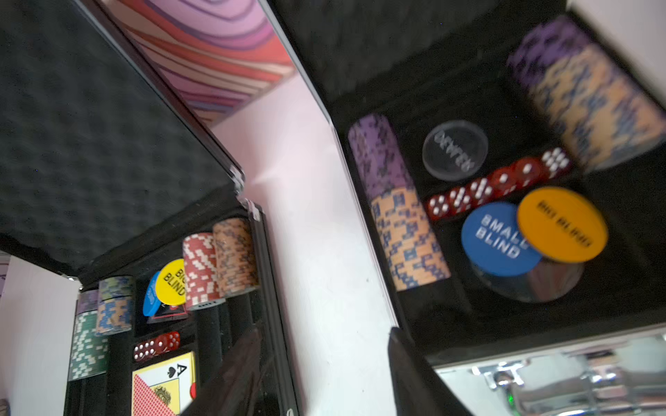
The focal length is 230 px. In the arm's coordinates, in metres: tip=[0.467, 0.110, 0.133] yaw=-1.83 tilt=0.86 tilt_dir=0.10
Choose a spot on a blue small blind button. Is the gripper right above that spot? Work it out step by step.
Blue small blind button: at (498, 239)
Where the gripper would land: (378, 315)
Gap right in the picture: about 0.095 m
Gap up in the picture: about 0.053 m
Picture right, in the arm's axes = (cos(yaw), sin(yaw)) = (cos(-1.83), sin(-1.83)) = (-0.256, -0.967)
Picture up, in the arm's axes = (-sin(yaw), cos(yaw)) = (0.967, -0.256)
Move = gap right * picture right + gap up * picture up = 0.095 * (-0.256, -0.967) + 0.053 * (0.967, -0.256) = (0.027, -0.105) m
Goal = tip + move = (0.467, 0.110) + (0.027, -0.105) = (0.494, 0.005) m
Length of the move = sqrt(0.027^2 + (-0.105)^2) = 0.108 m
Lined up (within 0.02 m)? 0.108 >= 0.02, so no
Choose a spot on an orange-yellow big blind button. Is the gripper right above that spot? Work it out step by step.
Orange-yellow big blind button: at (562, 223)
Where the gripper would land: (378, 315)
Gap right in the picture: about 0.132 m
Gap up in the picture: about 0.061 m
Picture right, in the arm's axes = (cos(yaw), sin(yaw)) = (cos(-1.83), sin(-1.83)) = (-0.256, -0.967)
Picture up, in the arm's axes = (-sin(yaw), cos(yaw)) = (0.967, -0.256)
Move = gap right * picture right + gap up * picture up = 0.132 * (-0.256, -0.967) + 0.061 * (0.967, -0.256) = (0.025, -0.143) m
Goal = tip + move = (0.467, 0.110) + (0.025, -0.143) = (0.492, -0.033) m
Length of the move = sqrt(0.025^2 + (-0.143)^2) = 0.145 m
Lined up (within 0.02 m)? 0.145 >= 0.02, so no
